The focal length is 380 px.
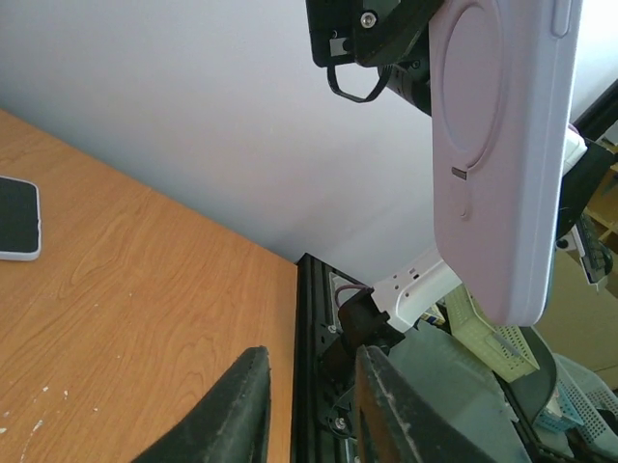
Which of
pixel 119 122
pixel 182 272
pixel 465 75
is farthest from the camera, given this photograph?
pixel 119 122

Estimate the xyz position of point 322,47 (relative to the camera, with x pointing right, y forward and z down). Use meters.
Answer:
(0.009, 0.206, -0.101)

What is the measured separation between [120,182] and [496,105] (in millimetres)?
691

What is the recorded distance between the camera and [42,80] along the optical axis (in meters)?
0.671

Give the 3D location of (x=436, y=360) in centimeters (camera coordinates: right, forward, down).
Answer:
(28.2, 81.0, 27.5)

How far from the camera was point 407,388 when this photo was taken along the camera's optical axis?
6.9 cm

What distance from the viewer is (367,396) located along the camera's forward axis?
0.081 m

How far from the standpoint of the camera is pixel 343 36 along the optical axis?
20.2 centimetres

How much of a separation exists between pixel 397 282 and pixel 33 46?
28.47 inches

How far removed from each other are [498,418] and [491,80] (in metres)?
0.870

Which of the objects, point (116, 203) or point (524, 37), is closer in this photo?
point (524, 37)

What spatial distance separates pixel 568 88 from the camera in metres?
0.085

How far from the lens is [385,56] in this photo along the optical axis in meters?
0.180

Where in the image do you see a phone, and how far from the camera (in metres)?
(17, 218), 0.470 metres

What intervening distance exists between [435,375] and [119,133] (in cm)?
78.7

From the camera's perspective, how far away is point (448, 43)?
0.428ft

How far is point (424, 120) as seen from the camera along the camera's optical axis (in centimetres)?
70.8

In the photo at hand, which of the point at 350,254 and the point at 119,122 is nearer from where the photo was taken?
the point at 119,122
